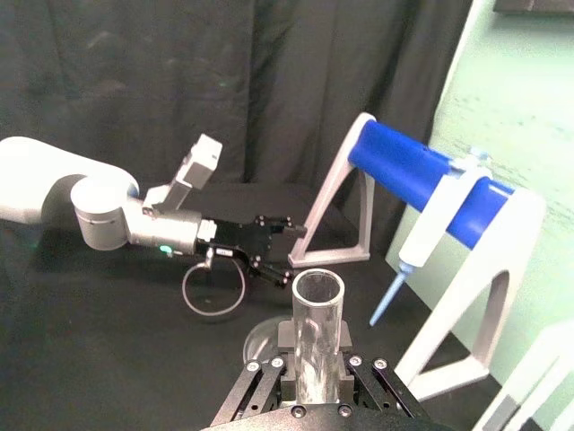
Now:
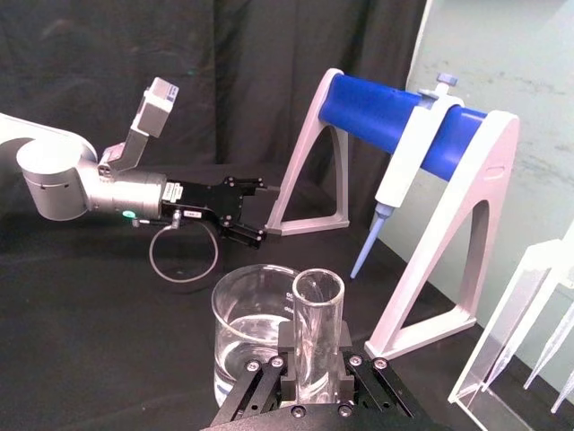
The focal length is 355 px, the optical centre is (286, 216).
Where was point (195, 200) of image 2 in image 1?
[228, 239]
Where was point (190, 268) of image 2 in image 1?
[217, 298]
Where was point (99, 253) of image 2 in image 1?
[133, 276]
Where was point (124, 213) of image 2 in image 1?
[161, 247]
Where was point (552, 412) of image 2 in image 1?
out of view
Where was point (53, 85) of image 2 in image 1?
[97, 105]
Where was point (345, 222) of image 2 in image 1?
[366, 255]
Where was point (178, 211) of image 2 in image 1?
[211, 249]
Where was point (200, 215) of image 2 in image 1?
[231, 253]
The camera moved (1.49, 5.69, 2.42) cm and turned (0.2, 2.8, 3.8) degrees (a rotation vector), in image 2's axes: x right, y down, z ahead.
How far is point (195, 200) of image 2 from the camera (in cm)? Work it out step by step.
In image 1: (228, 239)
Lens distortion: small
Corrected for the turn = (228, 239) rotated by (-0.2, -2.8, -3.8) degrees = (212, 245)
Parallax in y = 245 - 200 = 45 px
Pixels from centre = 245 - 216 = 29 px
Depth = (focal length · move down - pixels from centre · move ahead) / parallax = (355 · 5.69 - 29 · 2.42) / 45 = (2019.95 - 70.18) / 45 = 1949.77 / 45 = 43.3 cm
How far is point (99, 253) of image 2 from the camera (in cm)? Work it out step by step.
In image 1: (133, 276)
Lens distortion: small
Corrected for the turn = (133, 276) rotated by (-0.2, -2.8, -3.8) degrees = (116, 289)
Parallax in y = 289 - 253 = 36 px
Pixels from centre = 289 - 216 = 73 px
Depth = (focal length · move down - pixels from centre · move ahead) / parallax = (355 · 5.69 - 73 · 2.42) / 36 = (2019.95 - 176.66) / 36 = 1843.29 / 36 = 51.2 cm
